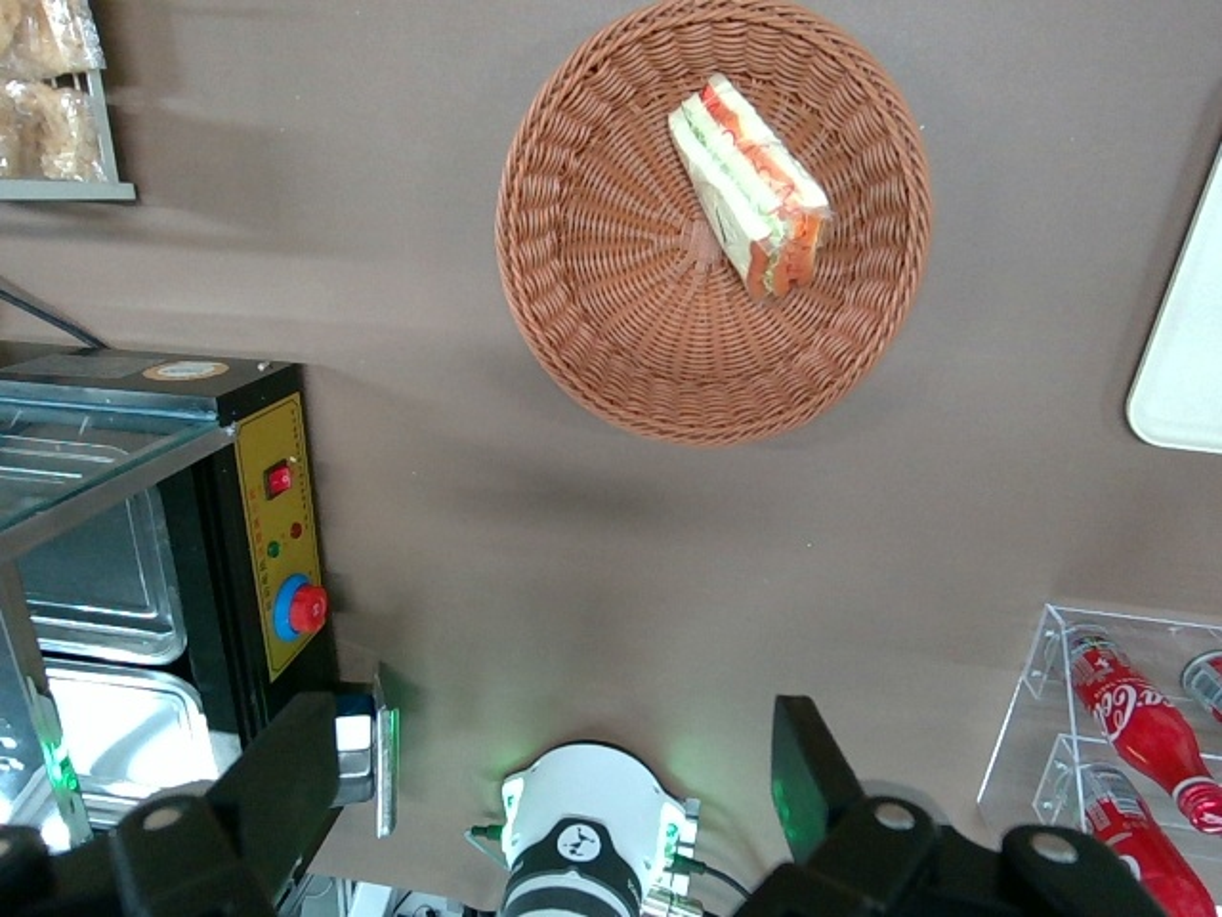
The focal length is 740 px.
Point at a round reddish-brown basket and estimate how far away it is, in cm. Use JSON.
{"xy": [631, 304], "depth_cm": 56.8}
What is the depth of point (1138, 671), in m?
0.63
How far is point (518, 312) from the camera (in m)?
0.54
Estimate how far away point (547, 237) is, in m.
0.55
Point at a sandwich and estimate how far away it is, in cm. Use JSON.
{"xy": [766, 209], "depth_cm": 42.7}
